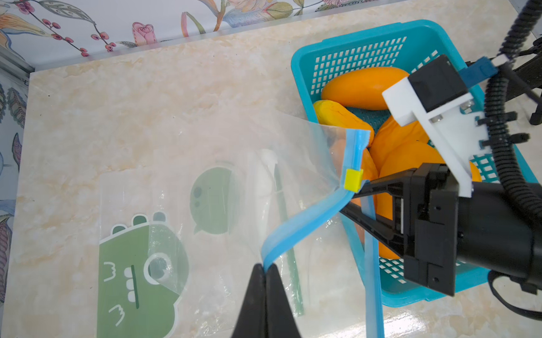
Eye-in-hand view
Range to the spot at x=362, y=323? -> 33.4 cm
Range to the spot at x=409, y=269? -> 15.1 cm
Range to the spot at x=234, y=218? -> 36.4 cm
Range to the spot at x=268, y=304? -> 7.3 cm
